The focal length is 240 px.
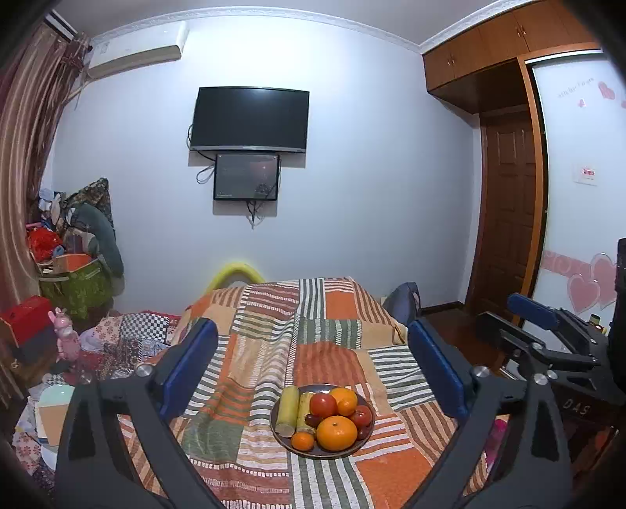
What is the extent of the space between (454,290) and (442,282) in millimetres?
238

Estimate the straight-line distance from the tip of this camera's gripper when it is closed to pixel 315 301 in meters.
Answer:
0.76

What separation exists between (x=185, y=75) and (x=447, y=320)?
3.00m

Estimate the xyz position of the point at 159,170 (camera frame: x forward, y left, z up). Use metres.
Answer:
(1.271, 1.016, 0.535)

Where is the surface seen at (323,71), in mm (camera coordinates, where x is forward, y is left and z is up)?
(1388, -66, 1313)

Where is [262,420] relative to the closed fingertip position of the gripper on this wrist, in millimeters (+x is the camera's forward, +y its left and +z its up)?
(231, 96, -278)

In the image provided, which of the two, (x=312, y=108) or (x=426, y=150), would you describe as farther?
(x=426, y=150)

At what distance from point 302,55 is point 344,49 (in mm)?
353

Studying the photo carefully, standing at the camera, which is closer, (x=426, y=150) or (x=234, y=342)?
(x=234, y=342)

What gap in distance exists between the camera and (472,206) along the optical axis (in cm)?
200.3

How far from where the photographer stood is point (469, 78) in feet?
3.81

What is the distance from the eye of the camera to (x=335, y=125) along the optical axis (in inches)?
59.45

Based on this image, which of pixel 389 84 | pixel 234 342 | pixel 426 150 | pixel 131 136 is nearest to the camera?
pixel 234 342

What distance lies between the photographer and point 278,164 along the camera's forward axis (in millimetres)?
1402

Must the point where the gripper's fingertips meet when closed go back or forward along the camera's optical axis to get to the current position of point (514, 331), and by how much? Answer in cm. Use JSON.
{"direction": "back", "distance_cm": 3.1}

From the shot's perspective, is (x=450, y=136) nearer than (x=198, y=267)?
No

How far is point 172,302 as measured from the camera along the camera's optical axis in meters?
1.47

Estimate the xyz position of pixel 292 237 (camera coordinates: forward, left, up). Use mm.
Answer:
(1611, 144, 102)

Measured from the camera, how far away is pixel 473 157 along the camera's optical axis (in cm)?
189.5

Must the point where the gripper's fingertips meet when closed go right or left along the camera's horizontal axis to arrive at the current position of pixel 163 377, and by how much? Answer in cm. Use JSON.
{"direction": "left", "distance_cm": 5.7}

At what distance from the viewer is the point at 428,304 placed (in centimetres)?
209.3

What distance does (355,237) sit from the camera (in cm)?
172.9

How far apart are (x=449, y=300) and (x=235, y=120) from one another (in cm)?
247.3

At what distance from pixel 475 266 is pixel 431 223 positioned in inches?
27.92

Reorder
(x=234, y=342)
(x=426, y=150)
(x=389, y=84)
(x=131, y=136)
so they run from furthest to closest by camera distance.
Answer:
(x=426, y=150) → (x=389, y=84) → (x=131, y=136) → (x=234, y=342)

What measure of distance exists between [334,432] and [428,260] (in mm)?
1941

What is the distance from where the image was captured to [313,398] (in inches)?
14.63
